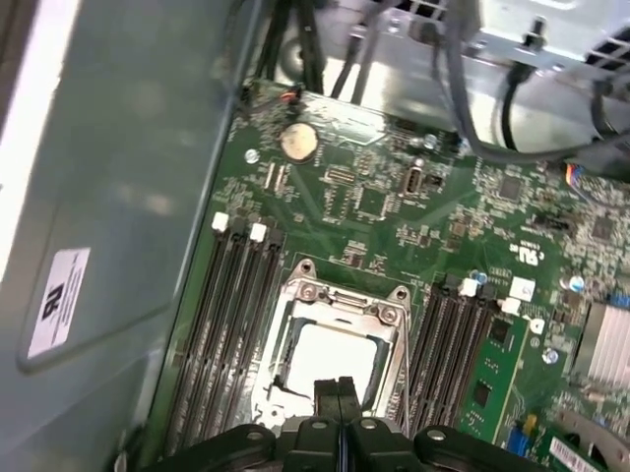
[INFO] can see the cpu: yes
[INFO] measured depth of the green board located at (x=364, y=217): 22.1 centimeters
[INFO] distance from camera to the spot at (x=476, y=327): 21.5 centimeters
